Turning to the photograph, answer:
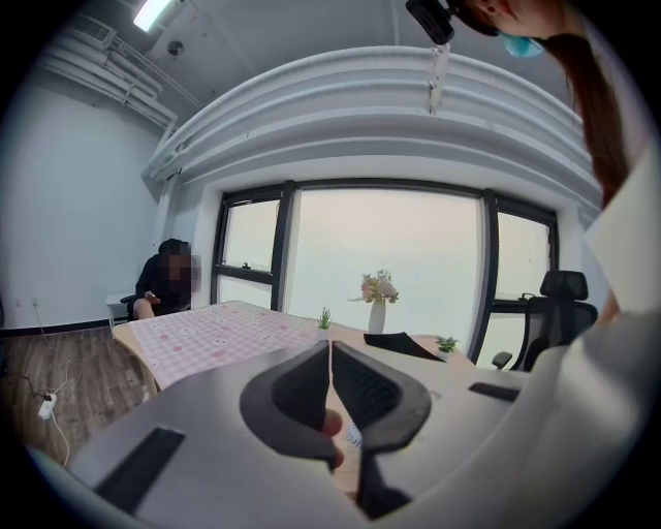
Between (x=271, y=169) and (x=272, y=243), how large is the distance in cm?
65.9

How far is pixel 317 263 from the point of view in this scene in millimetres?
1309

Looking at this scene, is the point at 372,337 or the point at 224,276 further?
the point at 224,276

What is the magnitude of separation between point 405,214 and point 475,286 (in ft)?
2.599

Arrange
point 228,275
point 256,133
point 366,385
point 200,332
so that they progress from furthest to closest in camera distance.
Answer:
1. point 228,275
2. point 256,133
3. point 200,332
4. point 366,385

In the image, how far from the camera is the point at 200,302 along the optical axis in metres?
1.469

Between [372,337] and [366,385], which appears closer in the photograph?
[366,385]

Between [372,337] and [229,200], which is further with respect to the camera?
[229,200]

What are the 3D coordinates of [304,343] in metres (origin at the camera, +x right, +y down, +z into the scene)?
(-0.112, 0.334, 0.613)

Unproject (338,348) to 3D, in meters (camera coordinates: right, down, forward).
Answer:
(0.005, 0.056, 0.097)

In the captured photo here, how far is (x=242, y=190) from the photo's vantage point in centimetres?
152.6

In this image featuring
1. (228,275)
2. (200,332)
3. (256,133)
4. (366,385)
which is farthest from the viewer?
(228,275)

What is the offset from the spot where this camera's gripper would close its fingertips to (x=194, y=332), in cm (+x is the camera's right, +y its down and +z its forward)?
(-58.8, 23.5, 40.0)

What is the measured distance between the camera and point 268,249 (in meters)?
1.455

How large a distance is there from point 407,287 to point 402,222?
0.496 metres

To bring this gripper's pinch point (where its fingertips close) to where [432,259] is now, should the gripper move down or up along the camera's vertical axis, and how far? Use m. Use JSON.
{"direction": "up", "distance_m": 0.089}

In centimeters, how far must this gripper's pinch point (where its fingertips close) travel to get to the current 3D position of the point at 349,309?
115.8

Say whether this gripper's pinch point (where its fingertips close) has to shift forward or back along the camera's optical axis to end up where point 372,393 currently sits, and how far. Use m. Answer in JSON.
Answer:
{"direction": "back", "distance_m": 0.045}

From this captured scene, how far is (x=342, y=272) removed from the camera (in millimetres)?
1242

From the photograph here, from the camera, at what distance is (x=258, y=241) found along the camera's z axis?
1.493 metres

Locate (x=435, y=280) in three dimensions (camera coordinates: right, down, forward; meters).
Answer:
(0.779, 0.119, 1.036)

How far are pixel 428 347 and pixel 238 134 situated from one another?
1.829 m

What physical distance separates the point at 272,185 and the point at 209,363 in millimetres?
1523

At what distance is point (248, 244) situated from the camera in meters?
1.539

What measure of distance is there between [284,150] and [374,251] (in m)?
1.077

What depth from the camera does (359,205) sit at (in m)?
1.208

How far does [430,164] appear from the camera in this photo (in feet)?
2.647
